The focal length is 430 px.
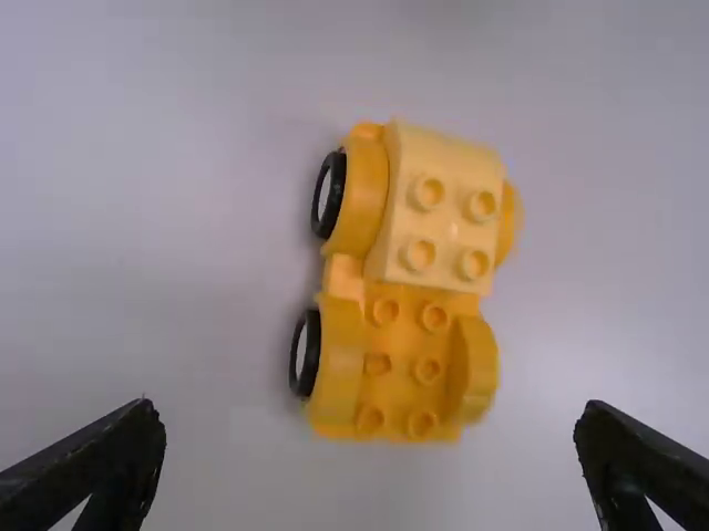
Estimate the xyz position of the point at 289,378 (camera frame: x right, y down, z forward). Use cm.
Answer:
(-2.4, 3.6, 14.1)

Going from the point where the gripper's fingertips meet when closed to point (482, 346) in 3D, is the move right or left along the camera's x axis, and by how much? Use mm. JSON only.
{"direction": "right", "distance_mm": 36}

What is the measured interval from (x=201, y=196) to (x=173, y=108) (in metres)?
0.028

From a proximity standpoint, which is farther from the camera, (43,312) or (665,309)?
(665,309)

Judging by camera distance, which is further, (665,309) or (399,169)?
(665,309)

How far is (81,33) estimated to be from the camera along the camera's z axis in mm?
125

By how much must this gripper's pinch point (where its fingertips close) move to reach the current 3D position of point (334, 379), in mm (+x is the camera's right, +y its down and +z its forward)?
(-9, -4, 25)

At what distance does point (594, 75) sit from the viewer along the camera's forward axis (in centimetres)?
18.6

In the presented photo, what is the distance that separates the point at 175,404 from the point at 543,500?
0.153 meters

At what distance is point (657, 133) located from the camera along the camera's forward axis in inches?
7.82

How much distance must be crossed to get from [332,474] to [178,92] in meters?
0.137

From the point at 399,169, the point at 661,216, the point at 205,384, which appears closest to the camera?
the point at 399,169

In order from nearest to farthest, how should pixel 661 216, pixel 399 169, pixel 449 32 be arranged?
pixel 399 169
pixel 449 32
pixel 661 216

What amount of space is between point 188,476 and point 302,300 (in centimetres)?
6.6

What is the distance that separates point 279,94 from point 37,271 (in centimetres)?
9.0

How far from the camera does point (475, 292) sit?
13.2 centimetres

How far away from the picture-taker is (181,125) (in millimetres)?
134

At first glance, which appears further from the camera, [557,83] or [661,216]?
[661,216]

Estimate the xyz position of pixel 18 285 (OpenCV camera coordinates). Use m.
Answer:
(-0.098, 0.005, 0.121)

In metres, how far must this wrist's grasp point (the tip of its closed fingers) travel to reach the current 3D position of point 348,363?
0.027

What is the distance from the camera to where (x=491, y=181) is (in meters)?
0.127

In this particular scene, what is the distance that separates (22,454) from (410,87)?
6.66 inches

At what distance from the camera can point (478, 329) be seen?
137 mm

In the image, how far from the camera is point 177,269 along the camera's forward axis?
0.134m

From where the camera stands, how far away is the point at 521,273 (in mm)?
175

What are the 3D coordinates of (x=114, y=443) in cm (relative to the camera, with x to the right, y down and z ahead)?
(-4.6, 3.2, 7.8)

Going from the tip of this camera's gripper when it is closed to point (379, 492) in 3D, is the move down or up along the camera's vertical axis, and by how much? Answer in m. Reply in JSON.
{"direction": "down", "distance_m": 0.047}
